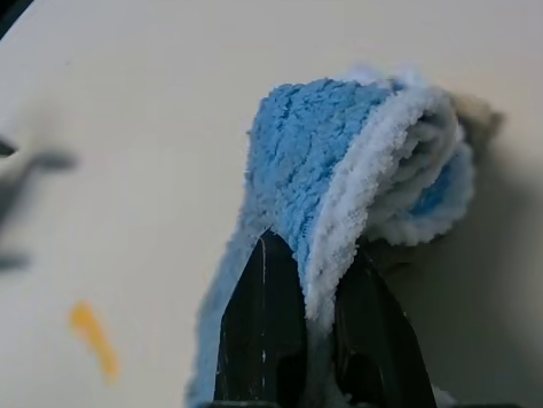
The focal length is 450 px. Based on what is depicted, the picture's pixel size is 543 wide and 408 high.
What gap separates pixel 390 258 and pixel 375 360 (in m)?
0.096

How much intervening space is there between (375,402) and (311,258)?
3.1cm

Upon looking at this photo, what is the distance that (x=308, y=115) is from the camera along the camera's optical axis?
122mm

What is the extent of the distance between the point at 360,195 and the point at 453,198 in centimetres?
5.0

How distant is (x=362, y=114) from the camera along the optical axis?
0.351ft

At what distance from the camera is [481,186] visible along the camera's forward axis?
16.0 cm

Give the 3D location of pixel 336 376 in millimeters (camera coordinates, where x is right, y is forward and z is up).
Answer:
(12, 85, -33)

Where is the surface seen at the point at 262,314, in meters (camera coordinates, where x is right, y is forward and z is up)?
(-0.002, 0.086, -0.021)

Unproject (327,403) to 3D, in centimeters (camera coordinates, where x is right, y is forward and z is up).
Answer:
(1.0, 8.5, -3.8)

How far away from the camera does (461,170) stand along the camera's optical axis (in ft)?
0.436

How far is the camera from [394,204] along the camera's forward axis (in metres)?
0.121

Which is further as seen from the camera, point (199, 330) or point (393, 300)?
point (199, 330)

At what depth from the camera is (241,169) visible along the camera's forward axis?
9.30 inches

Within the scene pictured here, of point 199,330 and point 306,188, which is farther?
point 199,330

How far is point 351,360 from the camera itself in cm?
7.9

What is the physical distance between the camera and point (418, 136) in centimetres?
10.9

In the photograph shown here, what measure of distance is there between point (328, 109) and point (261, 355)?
0.066m

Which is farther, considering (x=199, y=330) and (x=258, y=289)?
(x=199, y=330)

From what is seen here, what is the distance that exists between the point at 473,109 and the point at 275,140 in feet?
0.295

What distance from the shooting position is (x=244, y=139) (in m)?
0.246
